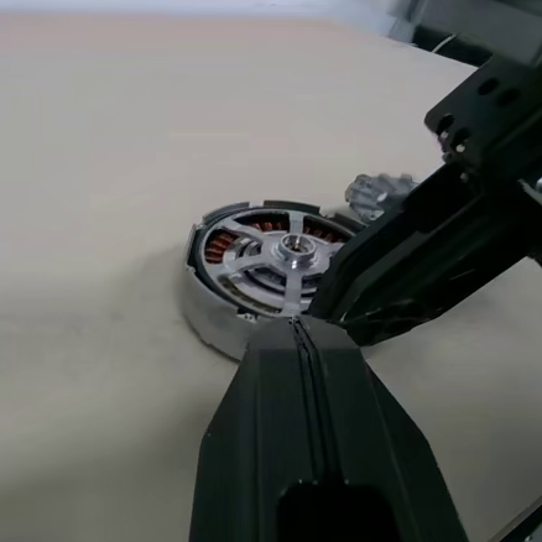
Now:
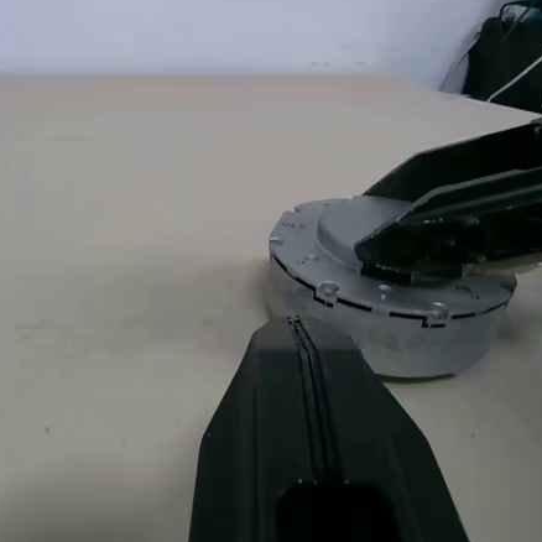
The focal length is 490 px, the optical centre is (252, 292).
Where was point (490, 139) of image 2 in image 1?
moved
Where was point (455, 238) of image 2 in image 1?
moved
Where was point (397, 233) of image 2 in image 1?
moved
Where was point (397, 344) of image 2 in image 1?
hidden
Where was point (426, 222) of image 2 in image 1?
moved
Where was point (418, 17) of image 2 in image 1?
out of view
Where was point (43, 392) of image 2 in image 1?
out of view
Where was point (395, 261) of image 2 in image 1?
moved
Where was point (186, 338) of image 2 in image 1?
[89, 326]
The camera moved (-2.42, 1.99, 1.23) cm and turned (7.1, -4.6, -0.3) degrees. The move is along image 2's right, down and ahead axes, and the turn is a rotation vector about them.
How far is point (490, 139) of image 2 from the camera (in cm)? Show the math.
Match in image 1: it moved, so can't triangulate
Estimated depth: about 18.6 cm
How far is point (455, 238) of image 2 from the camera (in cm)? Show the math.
Match in image 1: it moved, so can't triangulate
Estimated depth: about 13.5 cm
